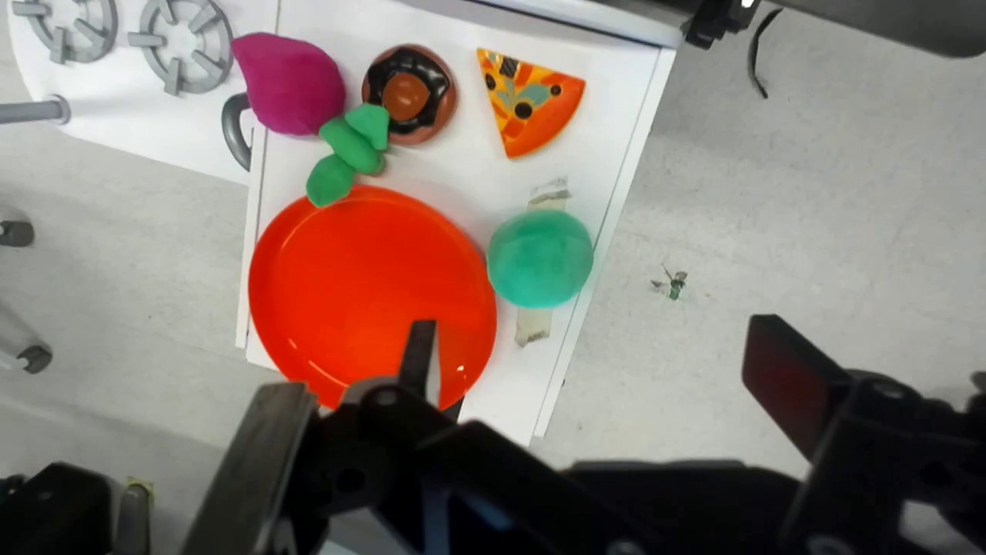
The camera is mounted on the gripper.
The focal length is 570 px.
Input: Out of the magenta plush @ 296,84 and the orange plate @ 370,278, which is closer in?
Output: the magenta plush
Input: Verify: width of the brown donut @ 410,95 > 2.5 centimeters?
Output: yes
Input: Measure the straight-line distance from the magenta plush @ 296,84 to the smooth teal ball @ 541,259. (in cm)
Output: 18 centimeters
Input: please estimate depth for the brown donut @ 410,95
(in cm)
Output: 35 centimeters
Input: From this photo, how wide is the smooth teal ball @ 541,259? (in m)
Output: 0.07 meters
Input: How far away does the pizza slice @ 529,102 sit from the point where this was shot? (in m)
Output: 0.34 meters
